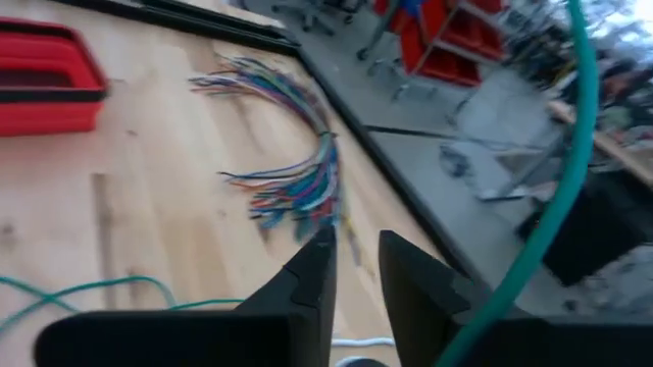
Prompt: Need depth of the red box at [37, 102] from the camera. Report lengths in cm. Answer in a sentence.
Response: It's about 26.4 cm away.

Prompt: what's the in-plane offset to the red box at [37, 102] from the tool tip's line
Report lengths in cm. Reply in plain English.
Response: Needs 24.6 cm to the left and 2.5 cm up to point at the red box at [37, 102].

